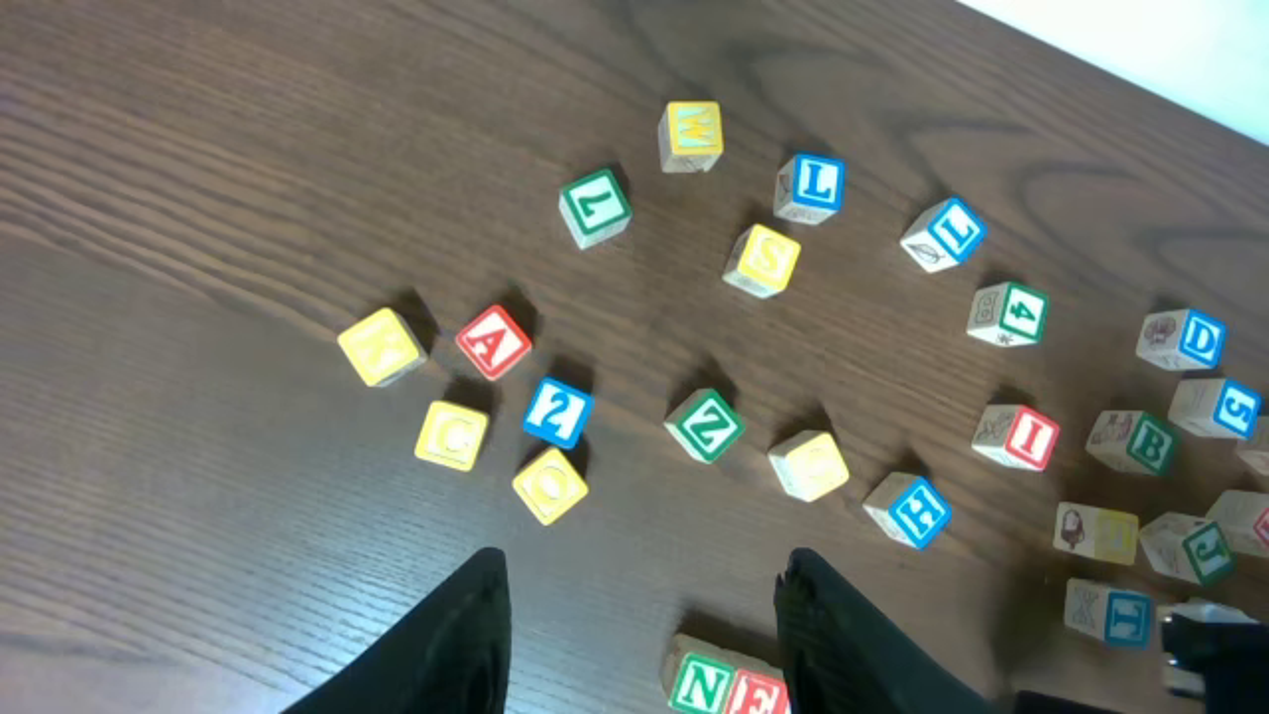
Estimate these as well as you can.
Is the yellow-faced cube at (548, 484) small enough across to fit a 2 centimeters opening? Nope
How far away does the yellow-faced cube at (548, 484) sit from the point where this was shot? About 33.5 centimeters
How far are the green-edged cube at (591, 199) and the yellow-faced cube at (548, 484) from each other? About 15.4 centimeters
